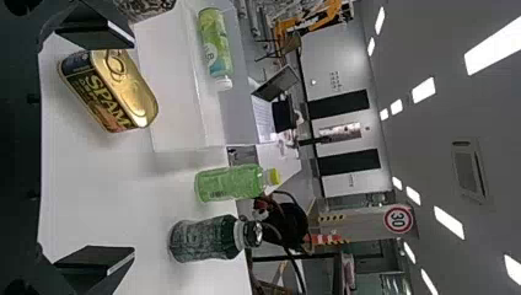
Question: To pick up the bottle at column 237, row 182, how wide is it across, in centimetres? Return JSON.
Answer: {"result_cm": 5.9}

